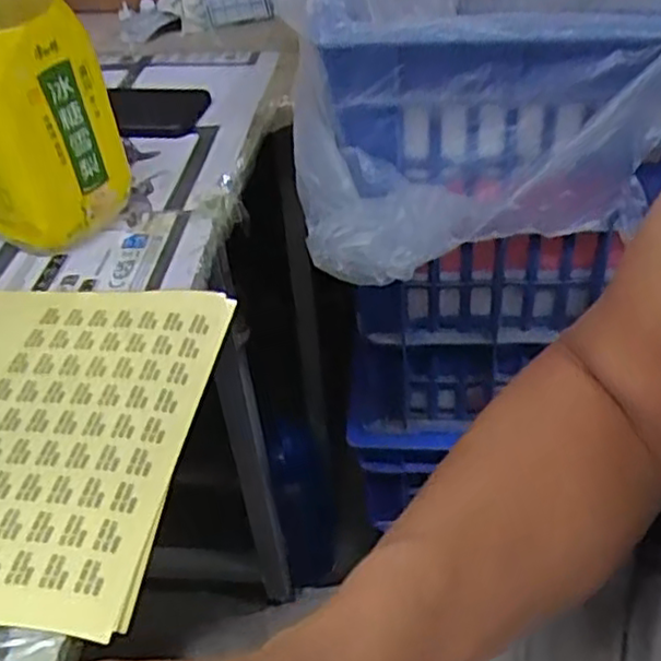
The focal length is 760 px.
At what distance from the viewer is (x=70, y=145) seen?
47.2 centimetres

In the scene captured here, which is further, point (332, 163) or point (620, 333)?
point (332, 163)

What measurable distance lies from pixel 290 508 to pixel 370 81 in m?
0.695

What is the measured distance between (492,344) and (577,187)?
0.225 metres

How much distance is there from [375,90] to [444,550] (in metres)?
0.359

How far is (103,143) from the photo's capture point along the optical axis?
494mm

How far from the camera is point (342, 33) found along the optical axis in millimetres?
504

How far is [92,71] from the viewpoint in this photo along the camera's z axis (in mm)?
471

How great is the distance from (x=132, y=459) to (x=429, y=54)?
0.328 metres

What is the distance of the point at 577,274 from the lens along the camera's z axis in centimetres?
66.1

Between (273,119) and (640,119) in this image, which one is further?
(273,119)

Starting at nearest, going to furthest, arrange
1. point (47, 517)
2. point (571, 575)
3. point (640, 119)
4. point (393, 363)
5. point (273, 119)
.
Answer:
point (571, 575), point (47, 517), point (640, 119), point (273, 119), point (393, 363)

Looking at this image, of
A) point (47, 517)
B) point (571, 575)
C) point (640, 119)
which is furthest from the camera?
point (640, 119)

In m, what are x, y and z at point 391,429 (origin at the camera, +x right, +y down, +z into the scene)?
(0.064, 0.104, 0.803)

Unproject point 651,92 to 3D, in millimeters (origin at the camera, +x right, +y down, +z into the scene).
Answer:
(211, -156, 494)

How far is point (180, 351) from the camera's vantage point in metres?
0.419

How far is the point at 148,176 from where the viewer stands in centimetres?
58.0

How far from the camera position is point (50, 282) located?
48.0 centimetres

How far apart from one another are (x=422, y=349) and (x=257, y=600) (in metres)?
0.534

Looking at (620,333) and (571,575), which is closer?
(571,575)

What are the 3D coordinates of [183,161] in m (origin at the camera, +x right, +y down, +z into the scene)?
(-0.115, -0.133, 0.593)

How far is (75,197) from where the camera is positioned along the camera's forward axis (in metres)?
0.486
